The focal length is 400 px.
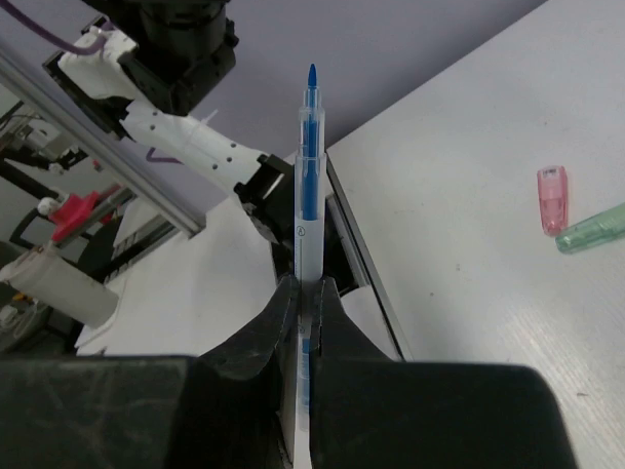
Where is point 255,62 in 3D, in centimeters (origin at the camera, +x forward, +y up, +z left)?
(67.7, 28.9, 9.6)

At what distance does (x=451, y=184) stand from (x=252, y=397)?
50.1 cm

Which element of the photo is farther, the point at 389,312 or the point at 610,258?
the point at 389,312

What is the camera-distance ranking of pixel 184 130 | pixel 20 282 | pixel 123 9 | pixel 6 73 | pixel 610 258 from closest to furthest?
1. pixel 123 9
2. pixel 610 258
3. pixel 184 130
4. pixel 6 73
5. pixel 20 282

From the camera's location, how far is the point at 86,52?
40.9 cm

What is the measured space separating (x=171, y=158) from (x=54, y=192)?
30.21 inches

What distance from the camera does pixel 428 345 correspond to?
0.387 m

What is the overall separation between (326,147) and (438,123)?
0.825 feet

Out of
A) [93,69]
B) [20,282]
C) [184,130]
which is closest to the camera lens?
[93,69]

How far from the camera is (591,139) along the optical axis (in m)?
0.425

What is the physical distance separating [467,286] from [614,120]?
0.248 m

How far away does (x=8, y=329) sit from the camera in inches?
85.79

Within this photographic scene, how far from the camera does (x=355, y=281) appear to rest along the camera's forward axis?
488 millimetres

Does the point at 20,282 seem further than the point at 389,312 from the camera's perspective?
Yes

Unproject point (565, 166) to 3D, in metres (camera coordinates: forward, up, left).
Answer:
(0.423, 0.073, -0.274)

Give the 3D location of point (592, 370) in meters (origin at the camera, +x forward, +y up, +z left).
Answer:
(0.295, -0.104, -0.212)

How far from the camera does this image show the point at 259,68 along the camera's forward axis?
2.242 feet

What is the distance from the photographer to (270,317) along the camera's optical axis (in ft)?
0.337

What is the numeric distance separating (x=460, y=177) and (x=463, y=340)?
0.222m

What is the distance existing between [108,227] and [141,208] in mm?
499

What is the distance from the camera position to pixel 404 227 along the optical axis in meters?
0.505

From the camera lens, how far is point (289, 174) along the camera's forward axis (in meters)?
0.471

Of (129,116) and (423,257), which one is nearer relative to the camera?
(423,257)
